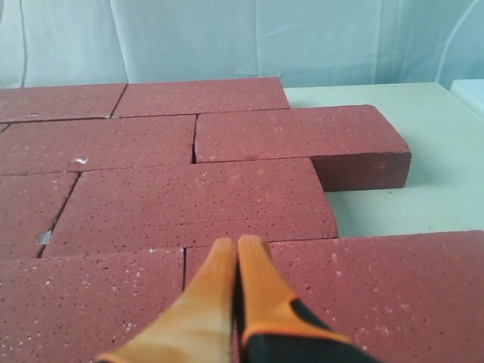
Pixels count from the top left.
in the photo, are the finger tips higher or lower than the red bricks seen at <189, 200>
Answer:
The finger tips are lower in the photo.
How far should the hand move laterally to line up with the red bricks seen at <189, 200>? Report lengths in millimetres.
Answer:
It comes to 44 mm left.
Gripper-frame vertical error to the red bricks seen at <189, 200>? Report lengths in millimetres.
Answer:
You'd move 76 mm down.
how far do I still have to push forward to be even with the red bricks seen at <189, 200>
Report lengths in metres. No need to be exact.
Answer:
Approximately 0.21 m.
